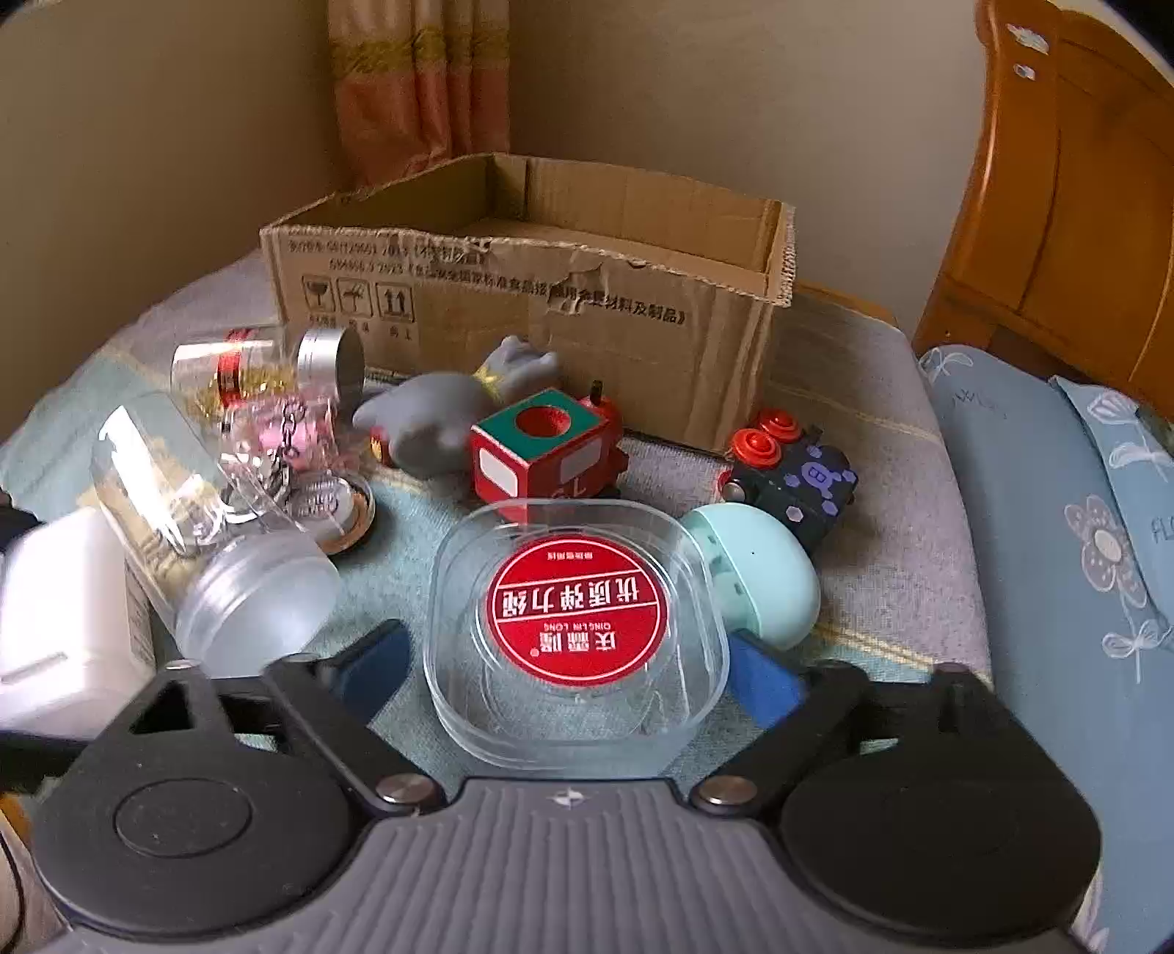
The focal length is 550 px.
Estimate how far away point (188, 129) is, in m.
0.407
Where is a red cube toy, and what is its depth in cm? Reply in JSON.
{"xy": [544, 456], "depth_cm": 15.8}
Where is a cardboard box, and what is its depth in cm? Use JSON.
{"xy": [527, 295], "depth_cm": 20.8}
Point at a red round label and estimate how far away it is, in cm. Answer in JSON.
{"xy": [574, 630], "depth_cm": 12.2}
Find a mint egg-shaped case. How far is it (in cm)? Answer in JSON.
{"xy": [763, 578], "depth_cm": 16.3}
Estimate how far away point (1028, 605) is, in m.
0.317
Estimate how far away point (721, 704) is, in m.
0.156
